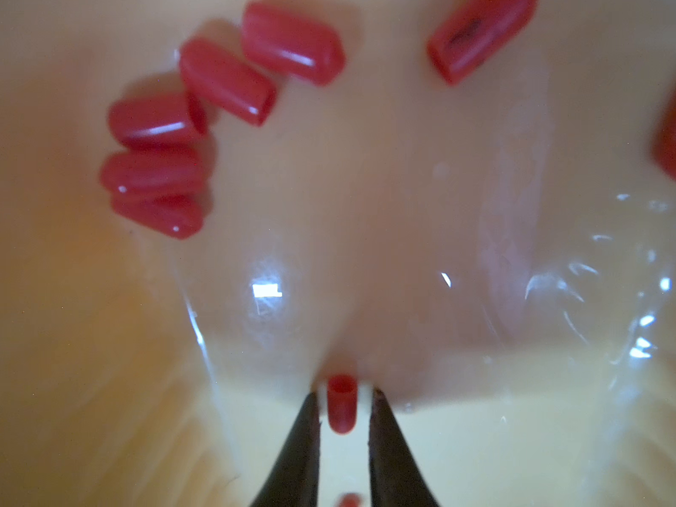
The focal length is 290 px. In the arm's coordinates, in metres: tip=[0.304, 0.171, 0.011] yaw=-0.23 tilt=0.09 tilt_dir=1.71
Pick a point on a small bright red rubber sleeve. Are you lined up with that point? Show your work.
Small bright red rubber sleeve: pixel (218, 77)
Spot straight below the gripper: (344, 410)
Gap right in the picture ≈ -0.024 m
Gap up in the picture ≈ 0.090 m
Picture right, in the arm's axes = (cos(yaw), sin(yaw)) = (cos(-0.23), sin(-0.23)) = (0.974, -0.228)
Picture up, in the arm's axes = (-sin(yaw), cos(yaw)) = (0.228, 0.974)
Move = gap right × picture right + gap up × picture up = -0.024 × (0.974, -0.228) + 0.090 × (0.228, 0.974) = (-0.003, 0.093) m
Goal = tip + move = (0.304, 0.171) + (-0.003, 0.093) = (0.301, 0.264) m
Distance to move = √((-0.003)² + 0.093²) = 0.093 m
Lined up (within 0.02 m)? 0.093 ≥ 0.02, so no
